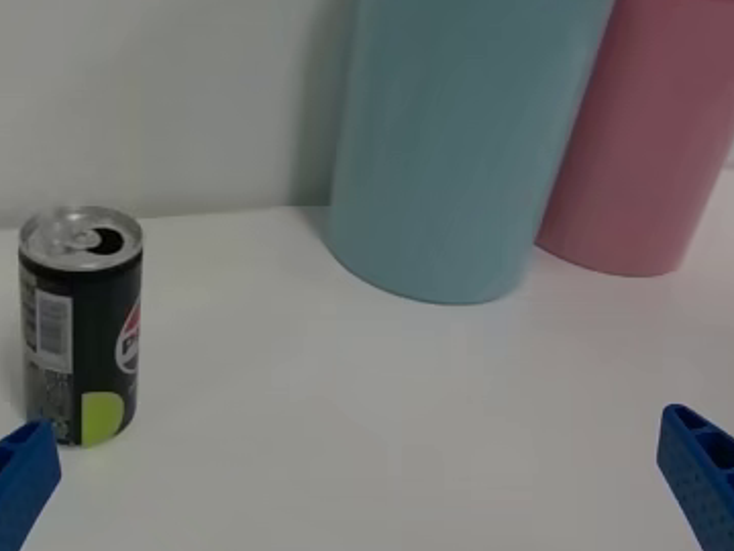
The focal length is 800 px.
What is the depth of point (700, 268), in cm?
65.1
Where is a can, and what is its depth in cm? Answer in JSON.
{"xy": [84, 327], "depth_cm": 34.3}
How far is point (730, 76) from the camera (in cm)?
54.4
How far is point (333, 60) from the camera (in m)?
0.583
